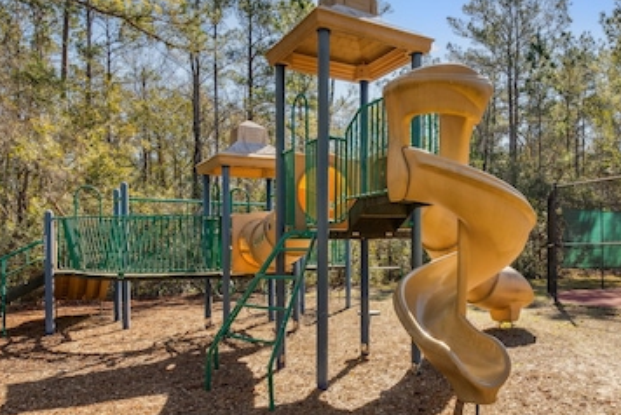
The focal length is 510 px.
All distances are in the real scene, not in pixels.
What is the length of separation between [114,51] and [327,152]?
1866cm

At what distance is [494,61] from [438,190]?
80.0ft

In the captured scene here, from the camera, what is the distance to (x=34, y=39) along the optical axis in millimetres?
19587

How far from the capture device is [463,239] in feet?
15.3

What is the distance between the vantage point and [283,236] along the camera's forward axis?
20.3 feet

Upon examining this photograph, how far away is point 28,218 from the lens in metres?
15.4

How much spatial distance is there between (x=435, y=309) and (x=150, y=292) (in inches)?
482

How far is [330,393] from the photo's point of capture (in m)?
5.55

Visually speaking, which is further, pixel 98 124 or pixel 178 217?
pixel 98 124

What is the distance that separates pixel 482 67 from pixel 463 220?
2390cm

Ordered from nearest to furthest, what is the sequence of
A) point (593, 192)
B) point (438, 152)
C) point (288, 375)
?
1. point (438, 152)
2. point (288, 375)
3. point (593, 192)

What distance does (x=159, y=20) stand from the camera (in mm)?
15778

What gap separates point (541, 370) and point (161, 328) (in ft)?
24.2

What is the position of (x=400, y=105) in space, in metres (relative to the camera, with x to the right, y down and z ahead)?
(0.88, -0.96, 4.85)

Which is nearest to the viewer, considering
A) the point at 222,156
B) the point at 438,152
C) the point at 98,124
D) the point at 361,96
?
the point at 438,152

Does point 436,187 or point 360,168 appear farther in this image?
point 360,168

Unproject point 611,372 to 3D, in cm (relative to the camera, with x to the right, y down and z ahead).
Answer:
(365, 199, 556)

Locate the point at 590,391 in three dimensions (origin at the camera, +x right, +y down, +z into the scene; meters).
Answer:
(3.01, 1.98, 4.96)

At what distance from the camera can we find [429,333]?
458 centimetres

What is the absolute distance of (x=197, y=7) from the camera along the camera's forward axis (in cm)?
2176

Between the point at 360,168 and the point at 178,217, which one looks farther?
the point at 178,217

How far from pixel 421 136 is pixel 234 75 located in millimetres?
18698

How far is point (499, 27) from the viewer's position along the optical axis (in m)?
25.5
